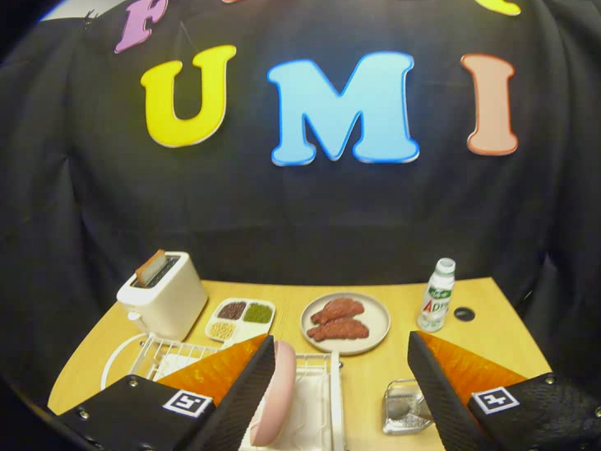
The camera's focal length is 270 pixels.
**Question:** In this picture, how far from the camera is the wooden table seen at [376, 384] (mm)?
**Answer:** 388 millimeters from the camera.

**Question:** The surface at [271, 153] and the drink bottle seen at [436, 295]: distance (mm)?
**Answer:** 508 millimeters

**Question:** Range to the drink bottle seen at [436, 295] (mm)?
**Answer:** Around 442 millimeters.

**Question:** What is the depth value of the surface at [308, 420] (mm)?
**Answer:** Around 325 millimeters.

**Question:** In this picture, how far from the camera is the toaster seen at [164, 295] (mm)?
**Answer:** Its depth is about 510 millimeters.

**Question:** closer to camera: the surface at [450, 280] or the white dish rack seen at [320, 425]?
**Answer:** The white dish rack seen at [320, 425] is the nearer one.

**Question:** the depth at the surface at [170, 141] (mm)?
**Answer:** About 663 millimeters.

**Question:** Which is the closer of the two, the surface at [271, 153] or the surface at [312, 76]?
**Answer:** The surface at [312, 76] is nearer the lens.

